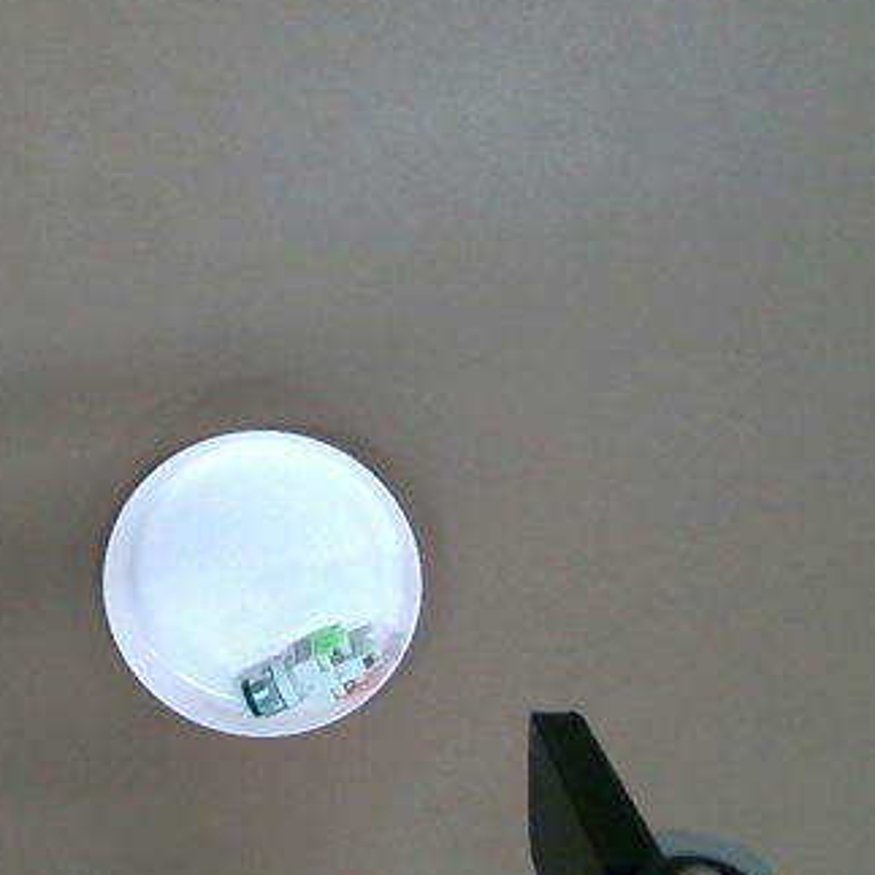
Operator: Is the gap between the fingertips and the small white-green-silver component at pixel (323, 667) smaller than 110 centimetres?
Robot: Yep.
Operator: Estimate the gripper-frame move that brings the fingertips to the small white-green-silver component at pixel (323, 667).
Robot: Right: 3.3 centimetres / down: 16.7 centimetres / forward: 41.3 centimetres.
